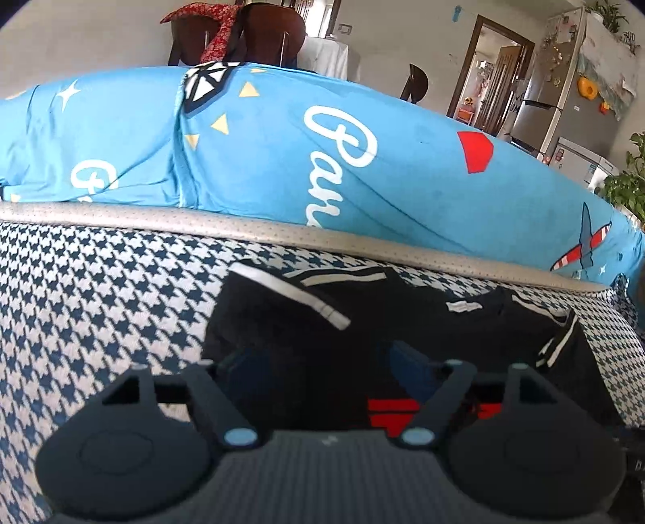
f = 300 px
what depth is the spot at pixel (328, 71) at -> 1.452 m
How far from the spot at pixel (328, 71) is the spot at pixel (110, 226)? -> 1.666 m
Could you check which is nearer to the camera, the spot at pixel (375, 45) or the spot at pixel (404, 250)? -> the spot at pixel (404, 250)
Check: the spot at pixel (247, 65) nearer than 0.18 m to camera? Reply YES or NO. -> NO
